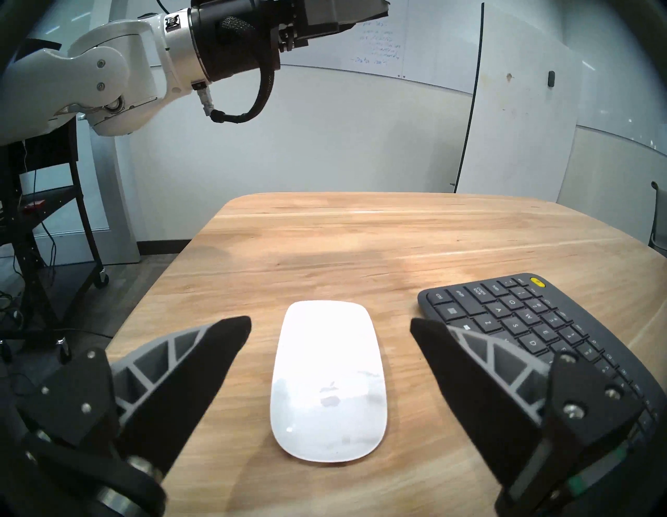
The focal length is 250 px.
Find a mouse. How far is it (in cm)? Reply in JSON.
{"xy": [329, 383], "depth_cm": 12.6}
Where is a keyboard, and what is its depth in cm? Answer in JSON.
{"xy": [534, 325], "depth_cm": 16.3}
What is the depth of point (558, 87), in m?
1.525
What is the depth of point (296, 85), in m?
1.505
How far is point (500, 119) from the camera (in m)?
1.596
